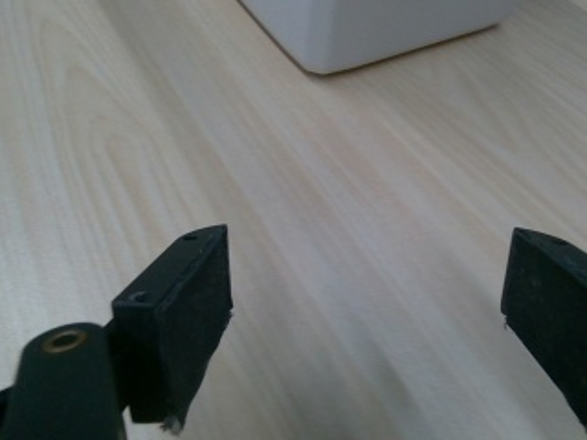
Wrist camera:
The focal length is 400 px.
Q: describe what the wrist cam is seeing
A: Two black gripper fingers come in from the lower left and the right edge, over a pale wood-grain surface. At the top, partly cut off by the frame, is the lower part of a whitish-grey box-like object with rounded corners. The area between the fingers is empty.
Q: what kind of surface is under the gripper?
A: It's a light surface with a wood-grain pattern.
Q: Say the depth of the box seen at <378, 32>. No need to be exact.
A: 189 millimetres
Q: Find the distance between point <66, 237> and the box seen at <378, 32>. No need to be exact.
A: 162 millimetres
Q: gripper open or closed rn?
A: Open, fingers apart
